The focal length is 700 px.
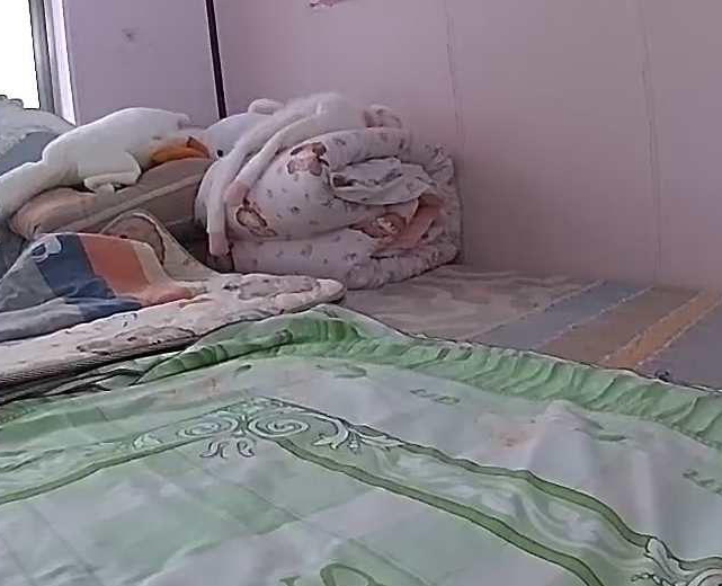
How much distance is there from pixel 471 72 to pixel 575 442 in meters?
1.494

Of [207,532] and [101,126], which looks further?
[101,126]

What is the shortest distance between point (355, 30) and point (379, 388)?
1651 millimetres

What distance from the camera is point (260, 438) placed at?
2.368 ft

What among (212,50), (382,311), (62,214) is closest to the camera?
(382,311)

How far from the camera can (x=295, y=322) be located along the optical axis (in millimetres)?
1213

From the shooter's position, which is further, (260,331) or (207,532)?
(260,331)

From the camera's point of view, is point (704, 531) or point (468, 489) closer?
point (704, 531)

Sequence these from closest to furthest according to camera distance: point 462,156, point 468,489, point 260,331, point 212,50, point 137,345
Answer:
point 468,489 → point 137,345 → point 260,331 → point 462,156 → point 212,50

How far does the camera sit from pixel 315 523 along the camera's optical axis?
20.59 inches

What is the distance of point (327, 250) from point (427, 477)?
115.3 cm

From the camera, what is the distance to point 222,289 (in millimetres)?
1532

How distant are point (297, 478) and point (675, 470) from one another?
1.164 ft

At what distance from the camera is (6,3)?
230.1cm

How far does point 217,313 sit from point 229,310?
0.026 metres

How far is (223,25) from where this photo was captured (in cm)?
271.2

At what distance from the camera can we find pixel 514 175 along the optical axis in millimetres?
1881

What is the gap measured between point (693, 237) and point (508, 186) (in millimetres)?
556

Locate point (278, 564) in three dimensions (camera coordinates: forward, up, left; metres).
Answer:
(0.459, -0.190, 0.055)

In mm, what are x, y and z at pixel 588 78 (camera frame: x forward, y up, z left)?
(1650, 559, -588)

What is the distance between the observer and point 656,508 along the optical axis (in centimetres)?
52.2

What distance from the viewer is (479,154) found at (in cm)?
194.9

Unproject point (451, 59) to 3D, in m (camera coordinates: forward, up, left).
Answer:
(1.950, 0.689, -0.278)
